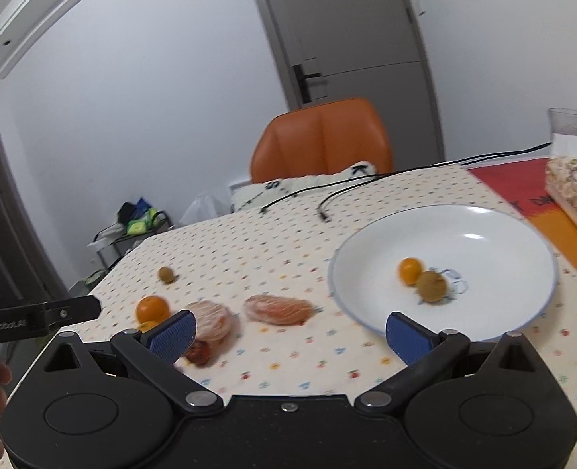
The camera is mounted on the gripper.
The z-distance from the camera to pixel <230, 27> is 143 cm.
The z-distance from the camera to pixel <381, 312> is 24 cm.
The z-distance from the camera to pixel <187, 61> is 154 cm.
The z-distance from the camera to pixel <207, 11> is 138 cm.
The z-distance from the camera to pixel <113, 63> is 153 cm.
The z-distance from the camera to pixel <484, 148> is 112 cm.
